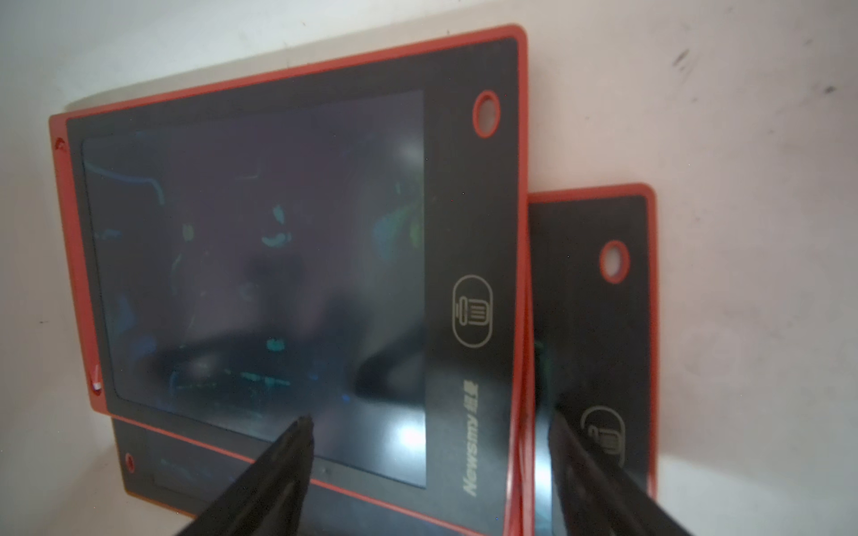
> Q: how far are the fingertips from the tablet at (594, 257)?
approximately 7.0 centimetres
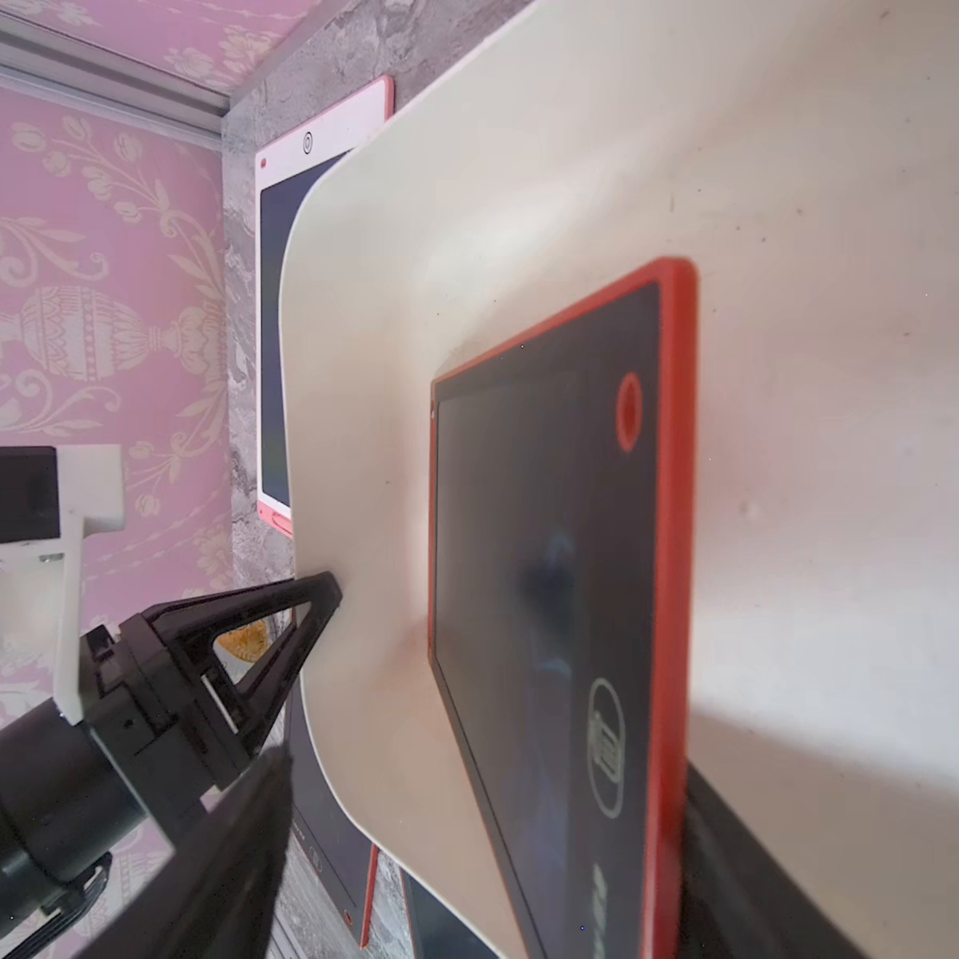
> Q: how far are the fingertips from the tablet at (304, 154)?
approximately 41.4 centimetres
